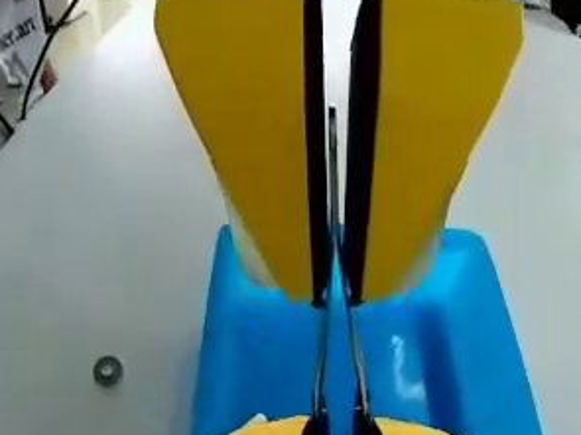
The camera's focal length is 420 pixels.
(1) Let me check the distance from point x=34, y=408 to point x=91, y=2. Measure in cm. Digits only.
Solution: 399.3
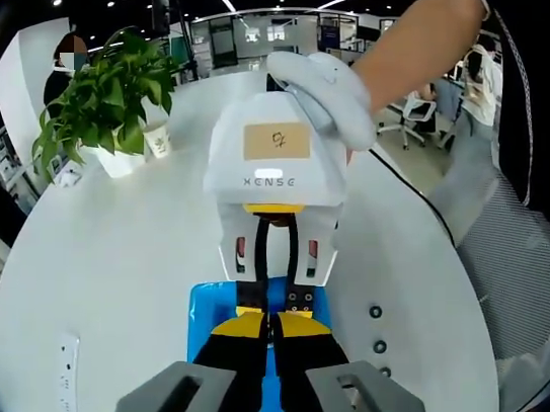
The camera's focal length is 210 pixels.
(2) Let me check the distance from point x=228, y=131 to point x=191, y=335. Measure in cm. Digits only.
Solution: 16.1
